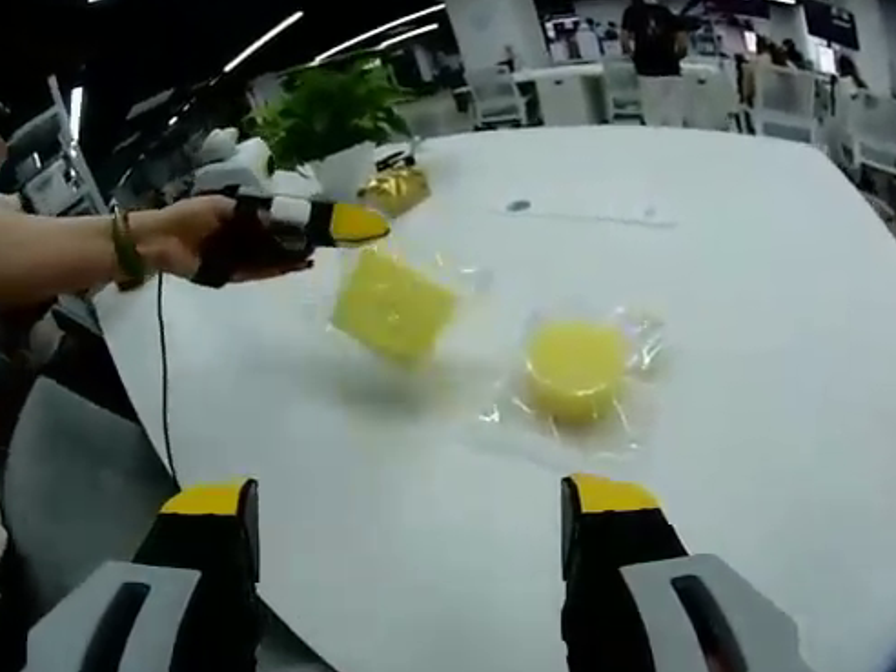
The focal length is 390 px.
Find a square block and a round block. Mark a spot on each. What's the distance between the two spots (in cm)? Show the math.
Square block: at (392, 305), depth ~ 32.1 cm
Round block: at (576, 368), depth ~ 25.6 cm
Offset in the image plane ~ 14.2 cm
Depth offset = 32.1 - 25.6 = 6.5 cm
Distance = sqrt(offset in the image plane**2 + depth offset**2) = sqrt(14.2**2 + 6.5**2) = 15.6 cm
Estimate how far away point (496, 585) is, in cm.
18.5
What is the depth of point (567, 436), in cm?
25.5
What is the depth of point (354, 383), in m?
0.377
